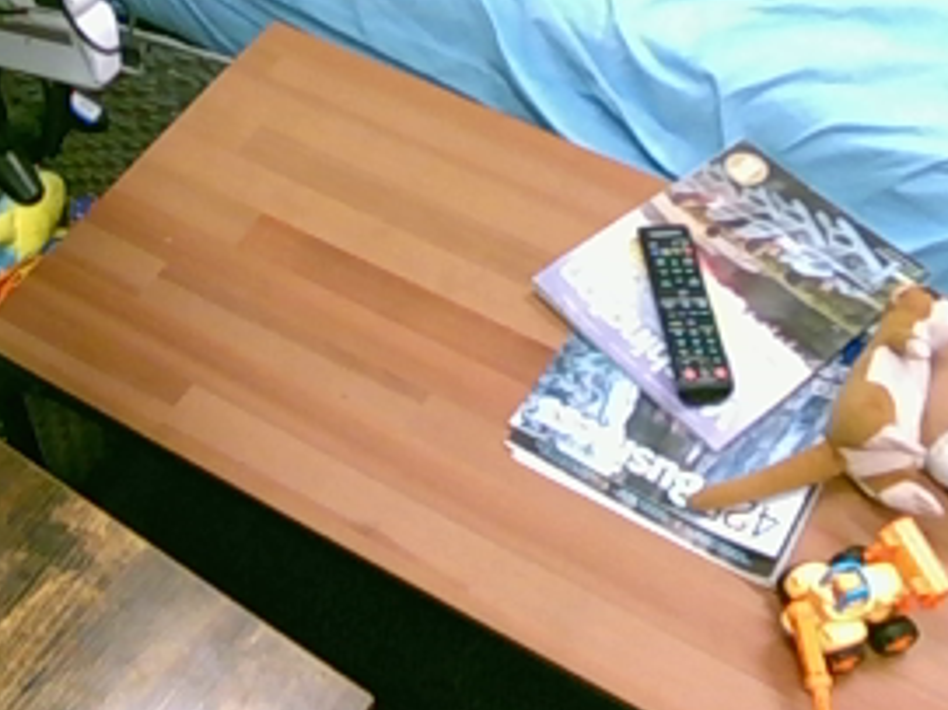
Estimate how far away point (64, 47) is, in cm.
129.9
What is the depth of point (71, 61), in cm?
130.4
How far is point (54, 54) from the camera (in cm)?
130.7
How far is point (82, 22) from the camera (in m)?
1.27
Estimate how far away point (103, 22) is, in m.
1.29
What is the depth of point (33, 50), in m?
1.31
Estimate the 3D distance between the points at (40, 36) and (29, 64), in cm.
3.4
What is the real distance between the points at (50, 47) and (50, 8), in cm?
5.2
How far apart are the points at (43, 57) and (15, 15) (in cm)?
4.8
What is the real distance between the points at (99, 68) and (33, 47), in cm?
7.0
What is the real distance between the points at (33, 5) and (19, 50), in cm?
7.0
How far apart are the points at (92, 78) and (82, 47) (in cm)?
3.2
